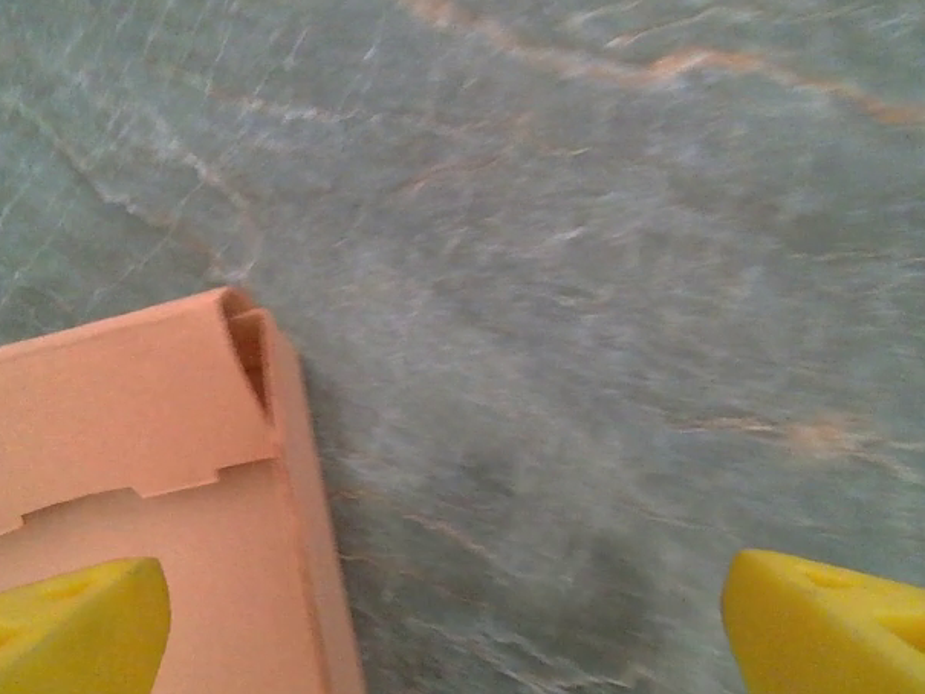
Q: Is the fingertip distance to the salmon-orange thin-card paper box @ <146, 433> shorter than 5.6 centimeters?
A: no
